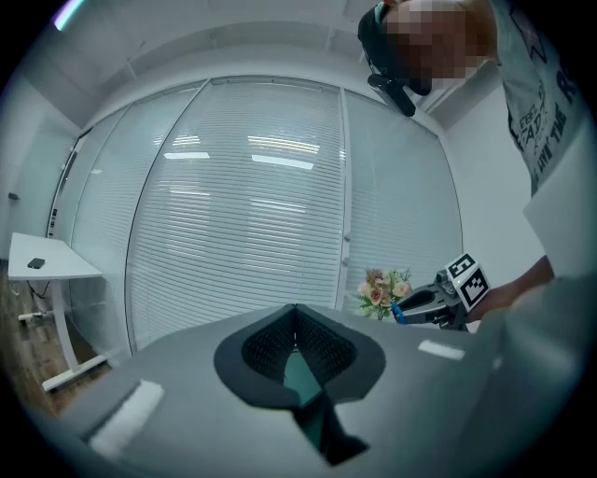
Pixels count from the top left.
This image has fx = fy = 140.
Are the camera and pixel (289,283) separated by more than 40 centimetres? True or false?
true
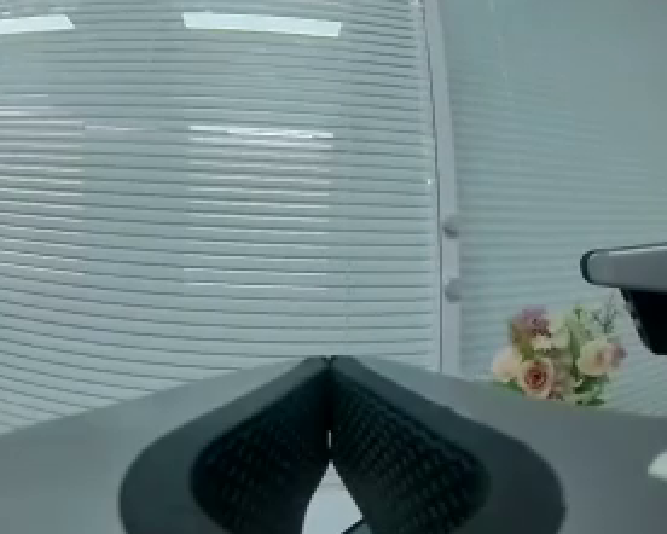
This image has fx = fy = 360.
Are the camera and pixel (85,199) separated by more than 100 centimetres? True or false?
false
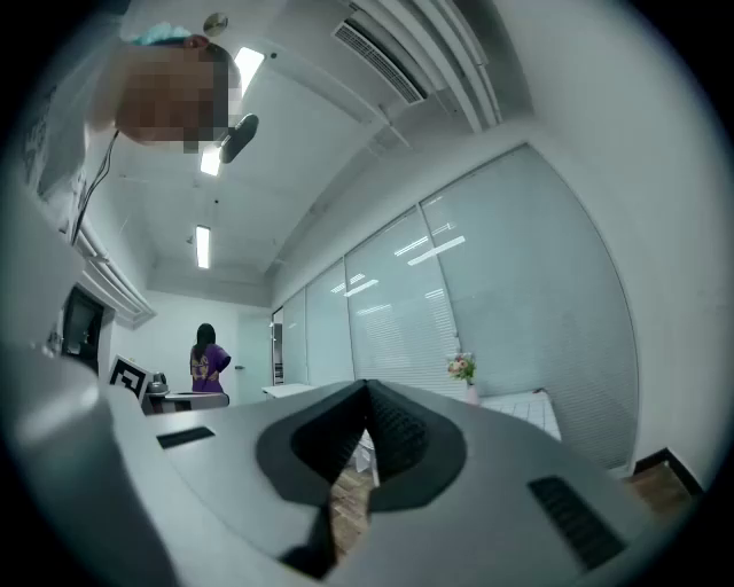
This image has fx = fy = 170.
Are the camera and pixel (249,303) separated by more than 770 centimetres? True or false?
false
